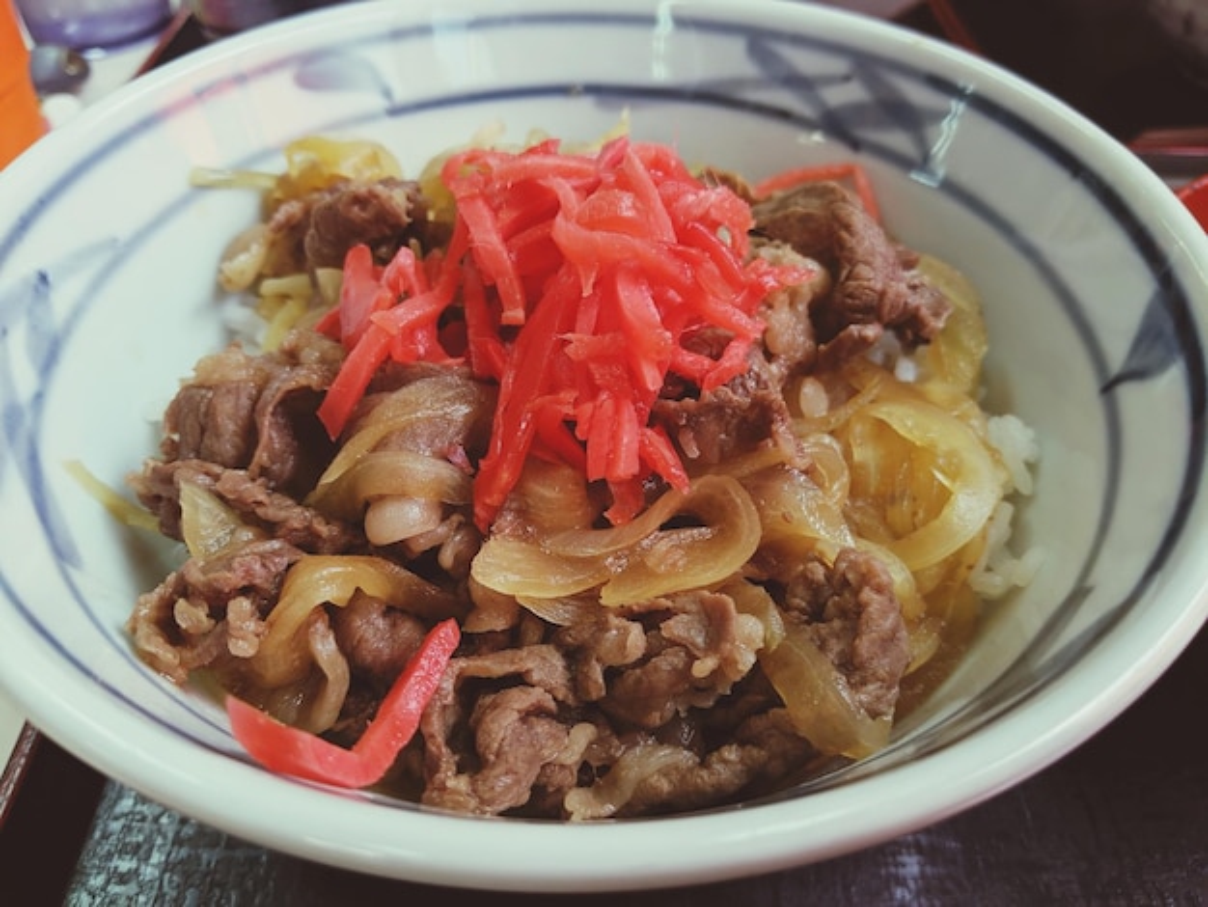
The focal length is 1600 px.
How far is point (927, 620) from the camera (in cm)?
24.3
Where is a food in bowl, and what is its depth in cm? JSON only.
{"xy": [577, 479], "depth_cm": 23.1}
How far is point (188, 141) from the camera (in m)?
0.283
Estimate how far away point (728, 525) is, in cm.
22.8
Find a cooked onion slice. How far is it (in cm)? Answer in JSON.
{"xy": [633, 549], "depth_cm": 22.7}
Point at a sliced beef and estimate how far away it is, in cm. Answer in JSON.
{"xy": [244, 504], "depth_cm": 23.1}
